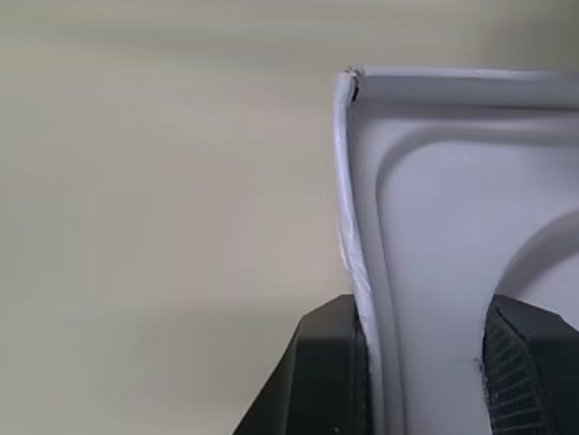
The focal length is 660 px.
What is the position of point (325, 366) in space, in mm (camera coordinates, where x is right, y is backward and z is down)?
(4, -72, 17)

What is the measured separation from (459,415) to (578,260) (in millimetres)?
35

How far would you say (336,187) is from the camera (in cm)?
10.1

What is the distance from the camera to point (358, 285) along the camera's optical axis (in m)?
0.092

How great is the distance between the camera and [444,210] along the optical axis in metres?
0.099

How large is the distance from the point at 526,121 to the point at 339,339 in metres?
0.056

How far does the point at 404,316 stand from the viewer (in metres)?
0.092

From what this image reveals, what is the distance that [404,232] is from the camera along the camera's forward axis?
97 millimetres

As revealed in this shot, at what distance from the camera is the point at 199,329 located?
0.097m

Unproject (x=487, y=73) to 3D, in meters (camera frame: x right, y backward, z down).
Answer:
(0.032, -0.105, -0.023)

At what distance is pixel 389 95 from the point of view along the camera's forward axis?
106 millimetres

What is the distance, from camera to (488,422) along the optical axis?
0.086 metres

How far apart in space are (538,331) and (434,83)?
0.151 feet

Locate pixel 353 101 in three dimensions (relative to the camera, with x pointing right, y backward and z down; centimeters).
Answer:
(1.0, -10.6, -1.8)

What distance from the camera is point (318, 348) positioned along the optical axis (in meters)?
0.075

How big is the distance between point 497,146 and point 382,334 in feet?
0.128
